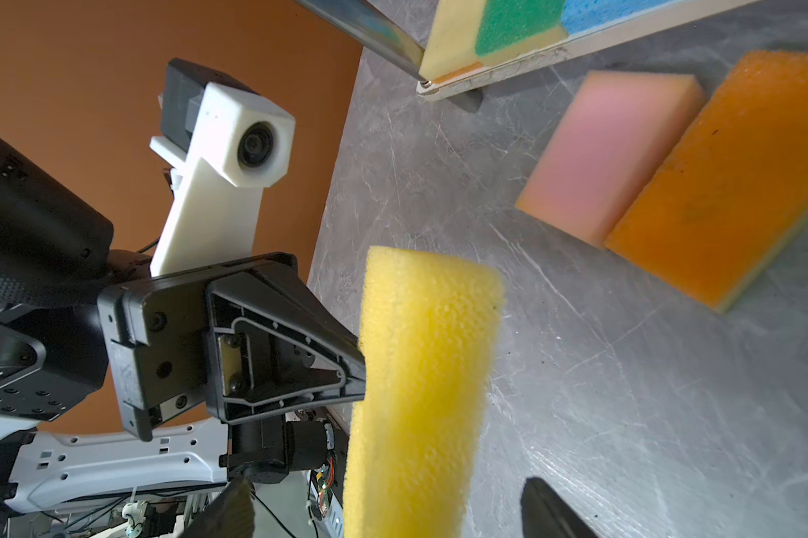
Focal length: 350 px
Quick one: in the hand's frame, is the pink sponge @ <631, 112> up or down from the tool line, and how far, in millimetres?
85 millimetres up
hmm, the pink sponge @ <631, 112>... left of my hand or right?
Right
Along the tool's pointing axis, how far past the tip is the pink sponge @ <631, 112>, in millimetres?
183 millimetres
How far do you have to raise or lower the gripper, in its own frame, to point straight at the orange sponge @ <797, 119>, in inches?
3.3 inches up
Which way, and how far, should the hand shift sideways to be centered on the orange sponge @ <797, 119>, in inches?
7.8 inches right
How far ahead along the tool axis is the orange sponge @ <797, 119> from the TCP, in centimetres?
12.1 centimetres
